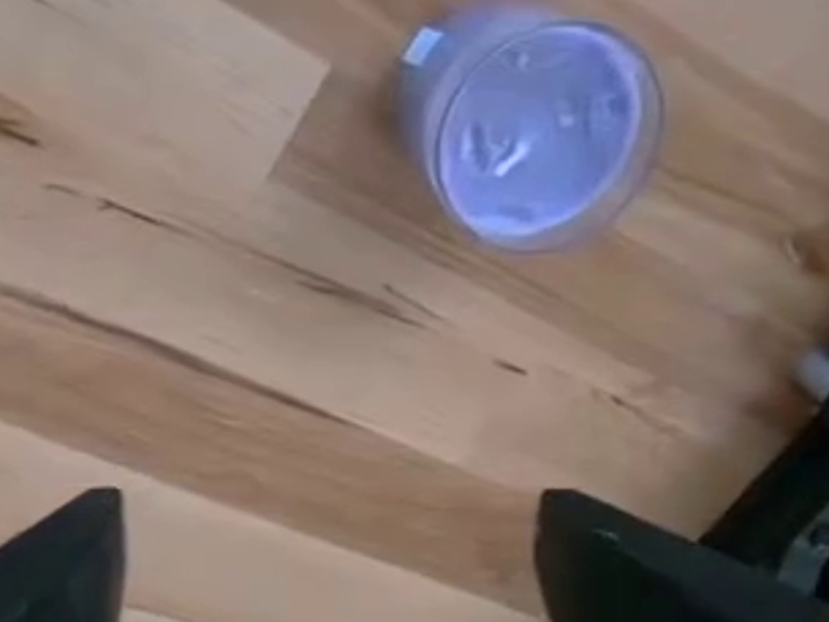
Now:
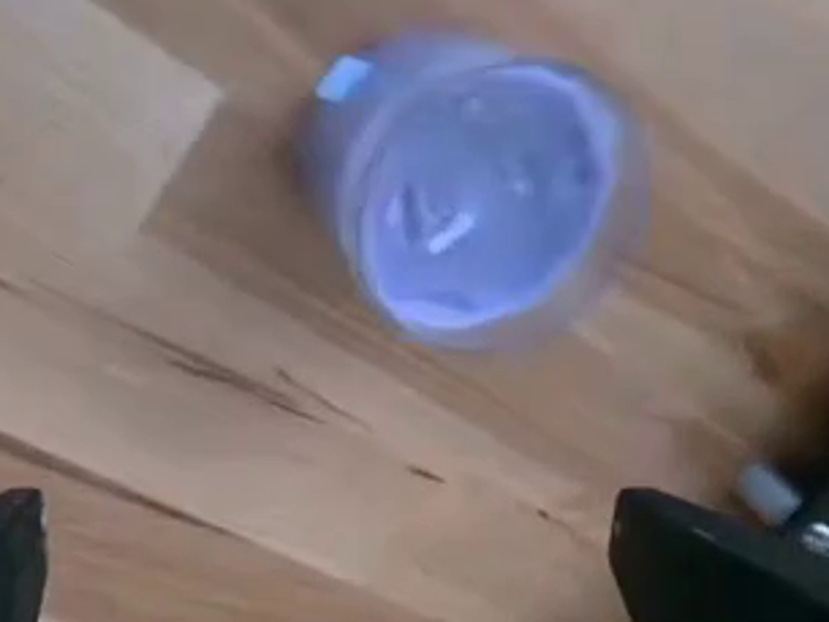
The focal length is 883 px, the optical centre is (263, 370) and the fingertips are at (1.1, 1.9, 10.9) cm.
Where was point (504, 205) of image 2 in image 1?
[555, 135]
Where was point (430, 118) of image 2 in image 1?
[491, 71]
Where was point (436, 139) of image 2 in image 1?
[496, 88]
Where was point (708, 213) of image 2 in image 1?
[746, 131]
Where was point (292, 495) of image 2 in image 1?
[400, 390]
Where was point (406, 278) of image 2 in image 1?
[479, 199]
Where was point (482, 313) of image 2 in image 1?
[541, 223]
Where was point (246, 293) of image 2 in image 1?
[357, 223]
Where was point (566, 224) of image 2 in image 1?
[605, 146]
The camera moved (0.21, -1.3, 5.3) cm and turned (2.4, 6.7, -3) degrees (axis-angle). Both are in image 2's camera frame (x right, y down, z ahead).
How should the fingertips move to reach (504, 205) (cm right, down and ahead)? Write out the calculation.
In image 1: (555, 135)
Lens distortion: small
Without the rotation = (555, 135) rotated by (-2.4, -6.7, 3) degrees = (452, 193)
Parallax in x = 452 - 504 = -52 px
Pixels from centre = 452 - 263 = 189 px
Depth = (focal length * move right - pixels from centre * move ahead) / parallax = (883 * 0.21 - 189 * 5.3) / (-52) = (185.43 - 1001.7) / (-52) = -816.27 / (-52) = 15.7 cm
Right of the camera = (x - centre x) * depth / focal length = (504 - 263) * 15.7 / 883 = 4.3 cm
Down from the camera = (y - centre y) * depth / focal length = (205 - 370) * 15.7 / 883 = -2.9 cm
From the fingertips = (right, down, depth) - fingertips = (4.3, -2.9, 15.7) - (1.1, 1.9, 10.9) = (3.2, -4.8, 4.8) cm
Between the fingers? no
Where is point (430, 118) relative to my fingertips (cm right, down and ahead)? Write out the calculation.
In image 1: (491, 71)
Lens distortion: small
Without the rotation = (491, 71) rotated by (-2.4, -6.7, 3) degrees = (395, 127)
Parallax in x = 395 - 430 = -35 px
Pixels from centre = 395 - 263 = 132 px
Depth = (focal length * move right - pixels from centre * move ahead) / parallax = (883 * 0.21 - 132 * 5.3) / (-35) = (185.43 - 699.6) / (-35) = -514.17 / (-35) = 14.7 cm
Right of the camera = (x - centre x) * depth / focal length = (430 - 263) * 14.7 / 883 = 2.8 cm
Down from the camera = (y - centre y) * depth / focal length = (118 - 370) * 14.7 / 883 = -4.2 cm
From the fingertips = (right, down, depth) - fingertips = (2.8, -4.2, 14.7) - (1.1, 1.9, 10.9) = (1.7, -6.1, 3.8) cm
Between the fingers? no
